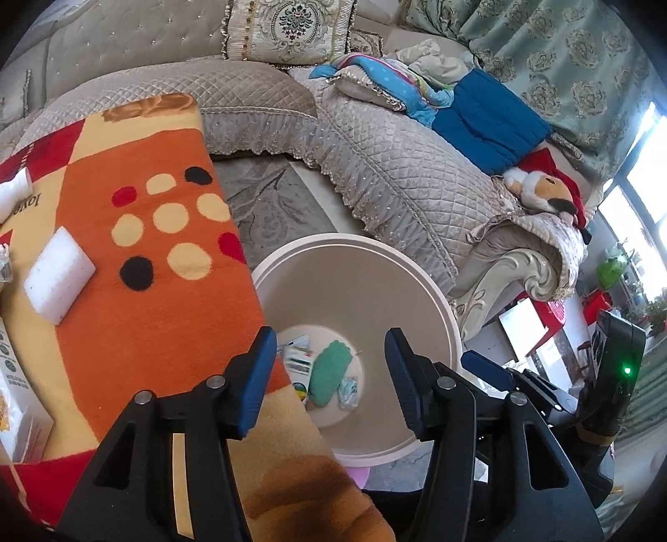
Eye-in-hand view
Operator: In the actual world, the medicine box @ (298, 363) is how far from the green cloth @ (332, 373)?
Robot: roughly 6.9 cm
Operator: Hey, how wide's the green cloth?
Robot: roughly 5.8 cm
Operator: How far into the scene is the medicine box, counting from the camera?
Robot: roughly 41.6 cm
